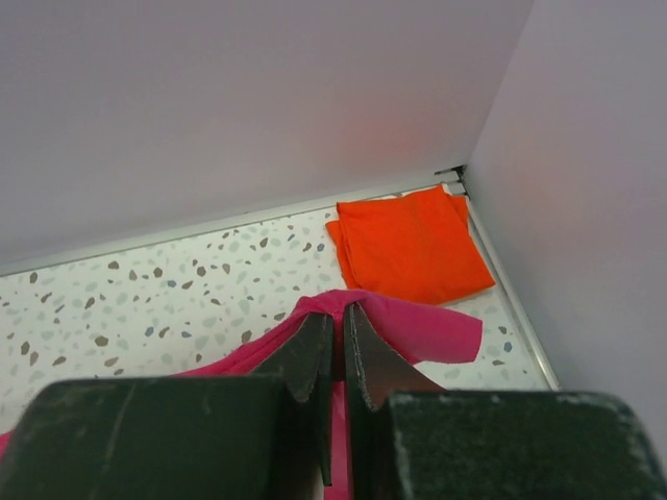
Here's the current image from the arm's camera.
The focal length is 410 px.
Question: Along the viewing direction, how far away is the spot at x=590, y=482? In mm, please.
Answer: 29

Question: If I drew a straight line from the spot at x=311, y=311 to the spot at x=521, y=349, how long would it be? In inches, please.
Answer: 22.5

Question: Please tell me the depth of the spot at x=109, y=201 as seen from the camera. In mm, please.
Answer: 623

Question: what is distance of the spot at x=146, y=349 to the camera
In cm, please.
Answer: 60.7

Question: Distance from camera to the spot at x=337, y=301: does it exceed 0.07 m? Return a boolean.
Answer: True

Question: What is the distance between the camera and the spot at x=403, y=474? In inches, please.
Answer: 1.2

